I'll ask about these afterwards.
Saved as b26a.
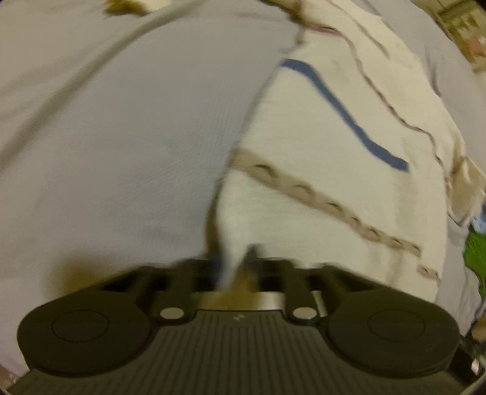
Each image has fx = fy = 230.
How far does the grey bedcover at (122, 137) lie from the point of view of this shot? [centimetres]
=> 10.9
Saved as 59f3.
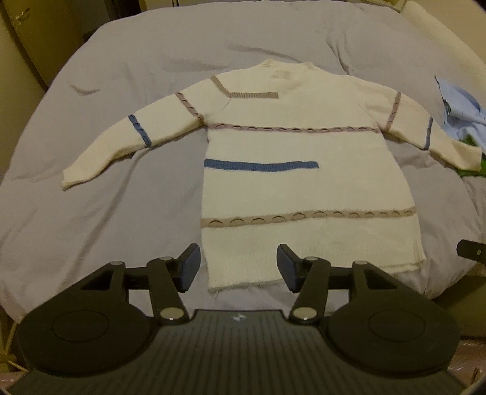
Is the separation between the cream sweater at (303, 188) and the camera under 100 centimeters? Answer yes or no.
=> Yes
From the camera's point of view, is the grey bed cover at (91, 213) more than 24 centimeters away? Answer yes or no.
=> Yes
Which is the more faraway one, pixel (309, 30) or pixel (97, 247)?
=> pixel (309, 30)
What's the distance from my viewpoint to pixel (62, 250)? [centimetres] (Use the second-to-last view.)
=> 9.3
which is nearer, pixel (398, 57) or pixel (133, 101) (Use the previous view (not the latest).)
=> pixel (133, 101)
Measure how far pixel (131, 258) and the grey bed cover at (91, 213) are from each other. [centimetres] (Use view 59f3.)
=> 13.9
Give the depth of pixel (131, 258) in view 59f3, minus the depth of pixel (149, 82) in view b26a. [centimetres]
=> 22.3
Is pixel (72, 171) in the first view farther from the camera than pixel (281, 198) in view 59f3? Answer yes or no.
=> No
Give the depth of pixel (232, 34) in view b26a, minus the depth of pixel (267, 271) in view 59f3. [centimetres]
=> -18.7
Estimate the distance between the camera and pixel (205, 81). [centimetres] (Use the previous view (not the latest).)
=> 13.3
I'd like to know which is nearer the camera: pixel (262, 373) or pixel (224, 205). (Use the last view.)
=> pixel (262, 373)
